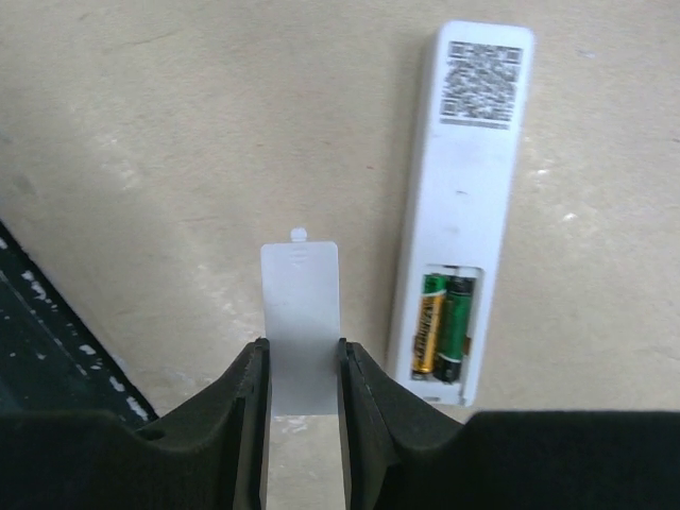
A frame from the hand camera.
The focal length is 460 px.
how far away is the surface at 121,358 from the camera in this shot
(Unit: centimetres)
20.2cm

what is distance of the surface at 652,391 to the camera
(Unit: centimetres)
22.5cm

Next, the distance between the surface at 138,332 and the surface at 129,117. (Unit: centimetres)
9.2cm

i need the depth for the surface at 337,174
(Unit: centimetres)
19.1cm

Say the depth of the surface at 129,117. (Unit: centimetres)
18.0cm

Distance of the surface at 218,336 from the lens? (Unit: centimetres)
20.3cm

